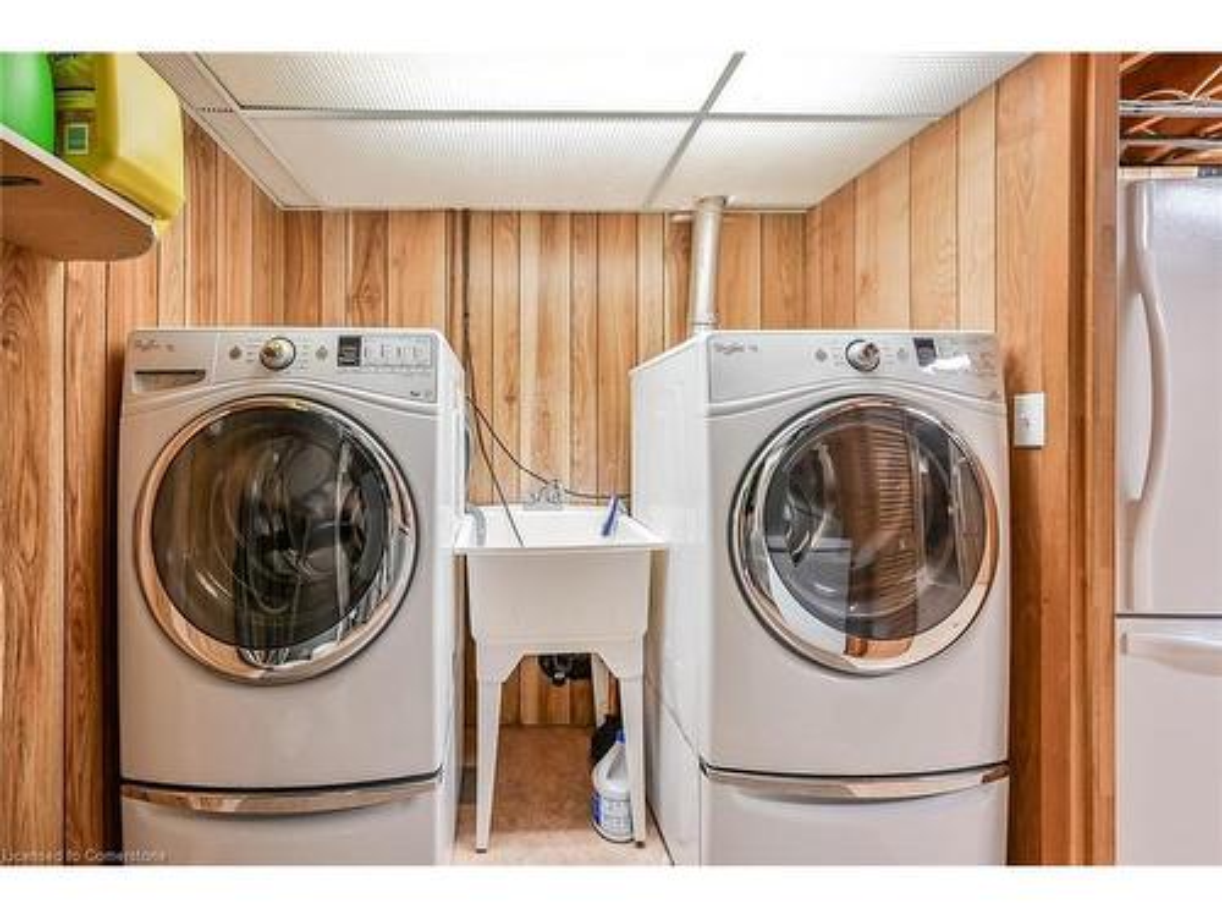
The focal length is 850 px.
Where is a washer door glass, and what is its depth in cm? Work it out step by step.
Location: (277, 539)
Edge pixels: (238, 676), (311, 404)
Apparent span = sqrt((311 - 238)^2 + (676 - 404)^2) = 282 px
Physical span ≈ 59.8 cm
Distance from the camera = focal length * physical span / apparent span = 850 * 59.8 / 282 = 180.2 cm
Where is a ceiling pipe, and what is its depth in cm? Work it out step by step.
Location: (705, 262)
Edge pixels: (702, 333), (709, 199)
Apparent span = sqrt((709 - 702)^2 + (333 - 199)^2) = 134 px
Physical span ≈ 44.9 cm
Distance from the camera = focal length * physical span / apparent span = 850 * 44.9 / 134 = 284.8 cm
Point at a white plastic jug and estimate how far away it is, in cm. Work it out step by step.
Location: (612, 795)
Edge pixels: (612, 839), (617, 734)
Apparent span = sqrt((617 - 612)^2 + (839 - 734)^2) = 105 px
Physical span ≈ 27.9 cm
Distance from the camera = focal length * physical span / apparent span = 850 * 27.9 / 105 = 225.9 cm
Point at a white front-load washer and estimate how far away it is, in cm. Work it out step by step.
Location: (289, 597)
Edge pixels: (289, 328), (289, 861)
Apparent span = 861 - 328 = 533 px
Physical span ≈ 113.0 cm
Distance from the camera = focal length * physical span / apparent span = 850 * 113.0 / 533 = 180.2 cm
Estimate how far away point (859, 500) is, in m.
1.869
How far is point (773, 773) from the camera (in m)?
1.834
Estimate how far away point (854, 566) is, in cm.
187.2
